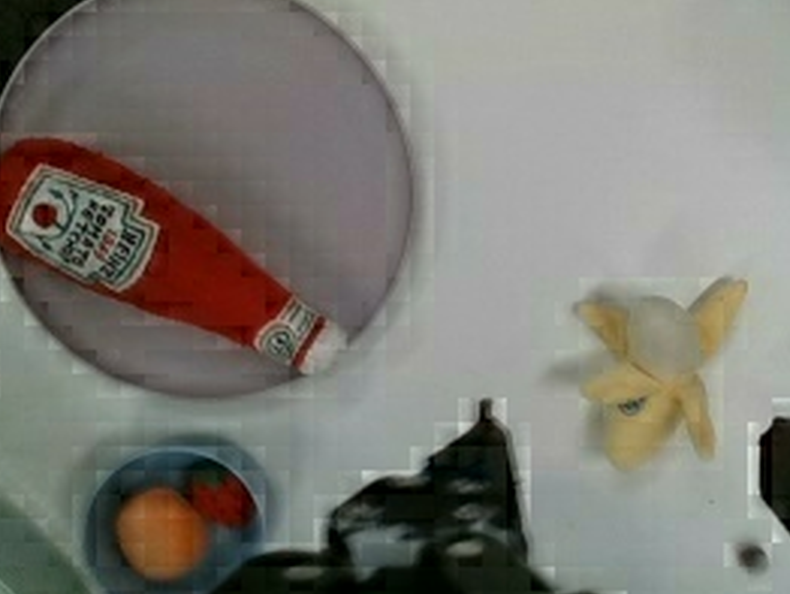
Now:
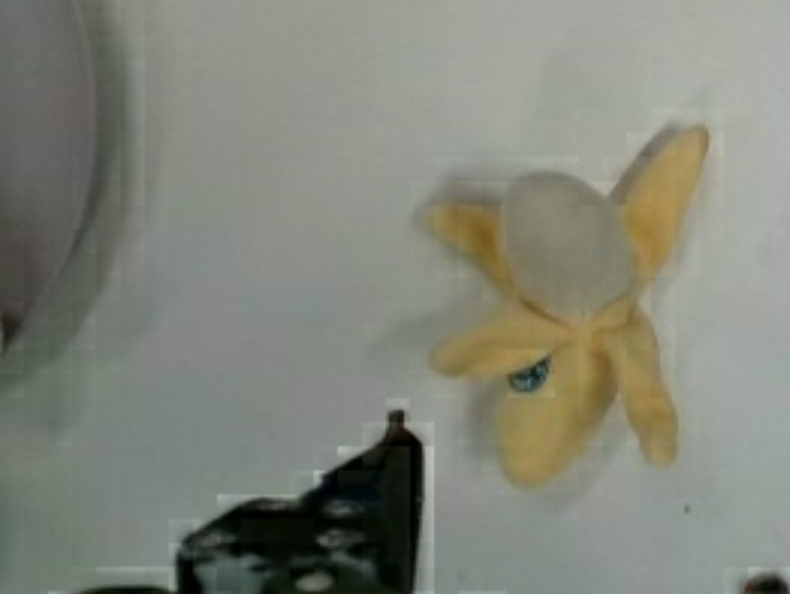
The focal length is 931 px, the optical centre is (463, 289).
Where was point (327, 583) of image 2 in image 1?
on the gripper
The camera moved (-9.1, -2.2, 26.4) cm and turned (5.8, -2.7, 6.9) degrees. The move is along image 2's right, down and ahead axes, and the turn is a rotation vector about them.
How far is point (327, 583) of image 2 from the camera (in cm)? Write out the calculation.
Match in image 1: it moves with the camera, so can't triangulate
Estimated depth ~ 10.0 cm
